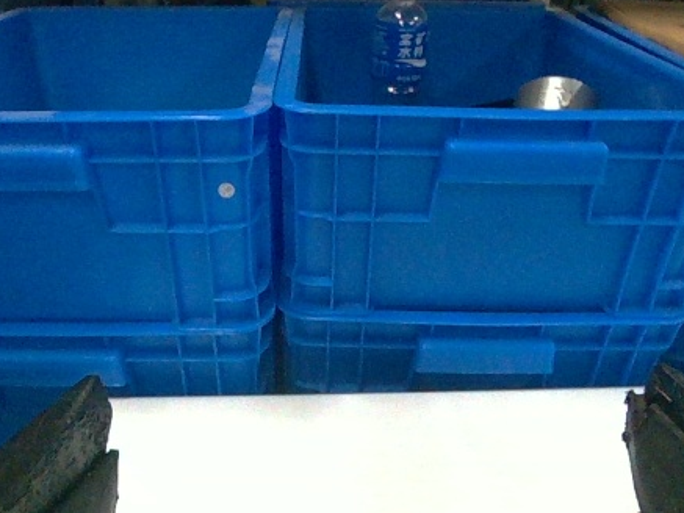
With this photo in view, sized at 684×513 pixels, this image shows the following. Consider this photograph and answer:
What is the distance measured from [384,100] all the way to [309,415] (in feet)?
1.340

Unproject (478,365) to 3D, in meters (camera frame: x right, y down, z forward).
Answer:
(0.101, 0.082, 0.478)

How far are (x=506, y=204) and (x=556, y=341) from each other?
0.128 m

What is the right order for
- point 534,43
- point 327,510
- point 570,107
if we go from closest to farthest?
point 327,510 < point 570,107 < point 534,43

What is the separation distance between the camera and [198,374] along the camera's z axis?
0.464 meters

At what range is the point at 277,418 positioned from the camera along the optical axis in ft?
1.460

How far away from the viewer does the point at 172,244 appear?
40.6 cm

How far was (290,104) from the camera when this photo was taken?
0.393m

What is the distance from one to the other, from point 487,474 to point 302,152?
23.8cm

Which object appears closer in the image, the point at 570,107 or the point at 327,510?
the point at 327,510

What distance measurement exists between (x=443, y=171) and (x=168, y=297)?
202 mm

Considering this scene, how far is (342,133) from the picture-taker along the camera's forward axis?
0.394 metres

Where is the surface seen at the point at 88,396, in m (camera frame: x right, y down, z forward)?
(-0.037, 0.020, 0.091)

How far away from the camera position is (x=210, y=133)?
36.9 cm

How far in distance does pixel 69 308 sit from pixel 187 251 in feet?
0.322

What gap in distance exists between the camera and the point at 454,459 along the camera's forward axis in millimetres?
419

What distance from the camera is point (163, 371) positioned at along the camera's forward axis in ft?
1.509

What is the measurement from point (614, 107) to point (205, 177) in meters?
0.405

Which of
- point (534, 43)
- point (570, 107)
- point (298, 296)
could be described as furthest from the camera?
point (534, 43)

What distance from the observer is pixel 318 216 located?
0.425m

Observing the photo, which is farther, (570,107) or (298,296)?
(570,107)

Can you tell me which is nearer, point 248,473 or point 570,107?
point 248,473

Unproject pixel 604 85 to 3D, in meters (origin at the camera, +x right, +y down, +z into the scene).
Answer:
(0.251, -0.165, 0.614)
